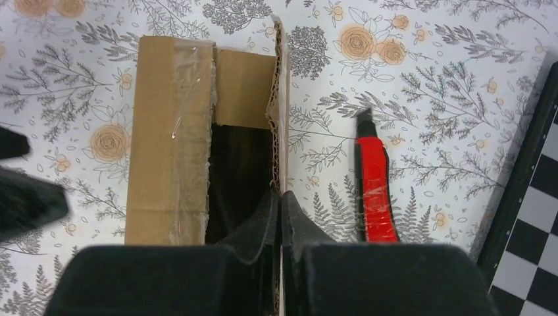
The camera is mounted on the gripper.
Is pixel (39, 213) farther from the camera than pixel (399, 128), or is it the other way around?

pixel (399, 128)

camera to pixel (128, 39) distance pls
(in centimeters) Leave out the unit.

30.8

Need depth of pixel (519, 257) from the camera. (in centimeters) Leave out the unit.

28.0

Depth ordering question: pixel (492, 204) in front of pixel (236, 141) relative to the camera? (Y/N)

N

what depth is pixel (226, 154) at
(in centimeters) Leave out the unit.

18.2

